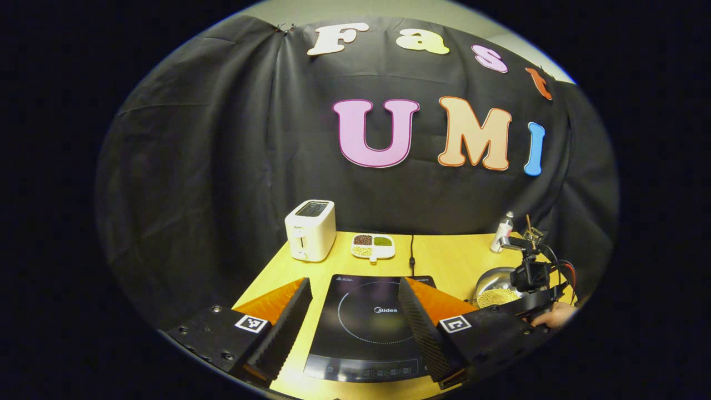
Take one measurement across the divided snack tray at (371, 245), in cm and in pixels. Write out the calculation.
Real span: about 15.3 cm
Edge pixels: (351, 247), (394, 248)
Span in pixels = sqrt((394 - 351)^2 + (248 - 247)^2) = 43 px
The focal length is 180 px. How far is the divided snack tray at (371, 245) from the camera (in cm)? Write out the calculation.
Distance = focal length * real span / span in pixels = 180 * 15.3 / 43 = 64.0 cm
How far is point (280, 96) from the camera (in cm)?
59.4
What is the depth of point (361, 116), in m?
0.59
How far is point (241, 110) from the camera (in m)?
0.54
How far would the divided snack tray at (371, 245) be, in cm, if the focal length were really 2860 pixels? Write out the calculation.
Distance = focal length * real span / span in pixels = 2860 * 15.3 / 43 = 1017.6 cm
